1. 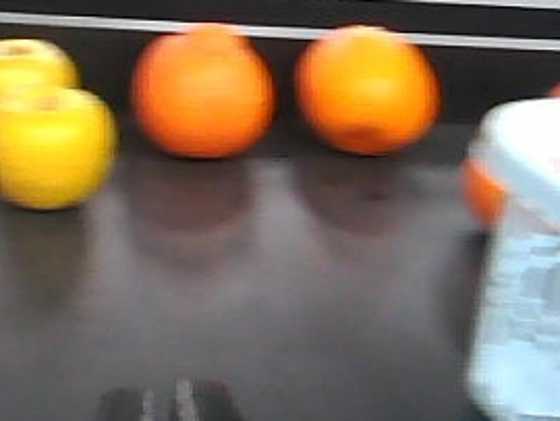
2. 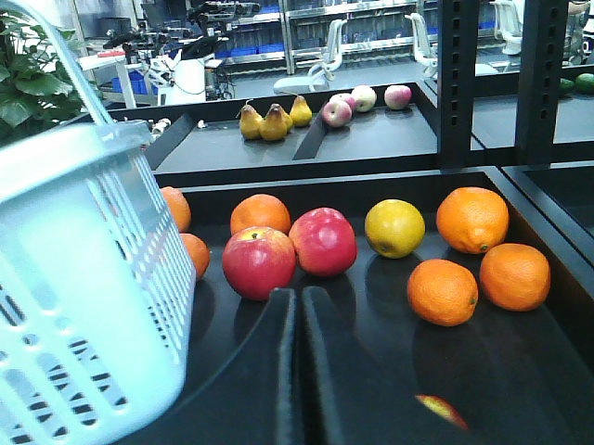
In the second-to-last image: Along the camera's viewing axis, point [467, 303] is 25.1 inches out.
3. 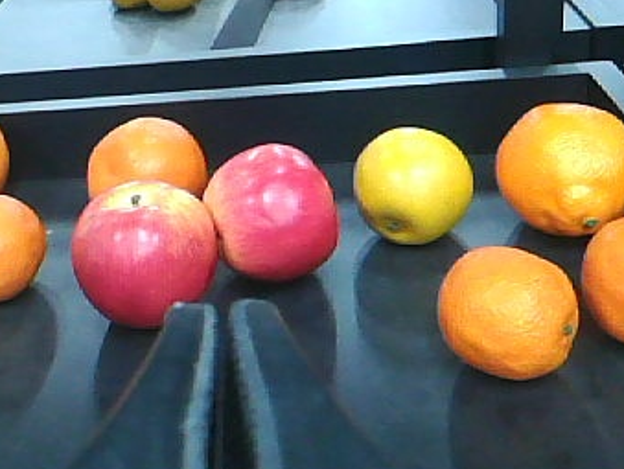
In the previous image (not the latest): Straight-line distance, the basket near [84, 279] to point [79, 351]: 1.6 inches.
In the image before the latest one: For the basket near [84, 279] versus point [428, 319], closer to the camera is the basket near [84, 279].
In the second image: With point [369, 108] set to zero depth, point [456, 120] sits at -27.2 inches.
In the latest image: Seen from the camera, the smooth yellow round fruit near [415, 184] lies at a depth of 25.3 inches.
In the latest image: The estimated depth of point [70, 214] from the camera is 30.0 inches.
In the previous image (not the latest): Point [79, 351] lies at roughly 10.5 inches from the camera.
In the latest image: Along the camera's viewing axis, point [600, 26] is 33.9 inches out.
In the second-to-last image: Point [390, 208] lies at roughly 25.5 inches from the camera.
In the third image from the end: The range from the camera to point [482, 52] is 33.9 inches.
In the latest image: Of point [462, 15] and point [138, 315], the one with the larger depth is point [462, 15].
